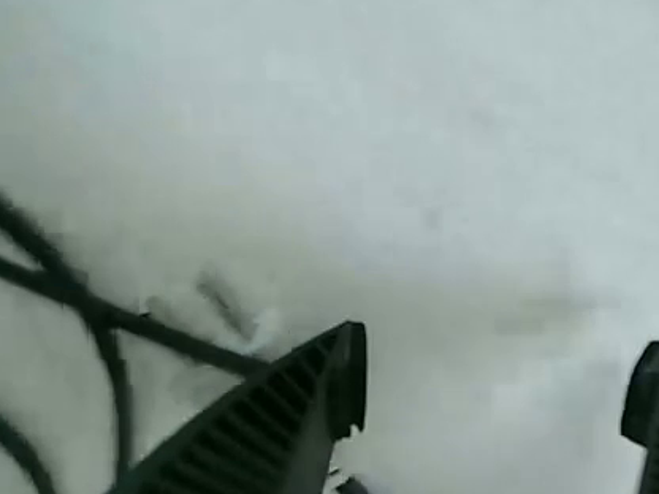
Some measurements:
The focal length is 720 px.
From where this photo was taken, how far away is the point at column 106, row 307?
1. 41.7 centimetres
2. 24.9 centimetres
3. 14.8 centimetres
3. 14.8 centimetres
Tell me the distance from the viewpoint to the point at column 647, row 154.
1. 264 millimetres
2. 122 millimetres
2. 122 millimetres
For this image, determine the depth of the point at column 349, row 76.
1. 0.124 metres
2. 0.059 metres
1. 0.124 metres
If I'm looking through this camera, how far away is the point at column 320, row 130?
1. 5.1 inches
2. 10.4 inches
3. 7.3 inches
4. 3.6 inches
1. 5.1 inches
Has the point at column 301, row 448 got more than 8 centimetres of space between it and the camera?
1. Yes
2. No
1. Yes
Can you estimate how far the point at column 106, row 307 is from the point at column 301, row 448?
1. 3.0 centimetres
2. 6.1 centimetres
2. 6.1 centimetres
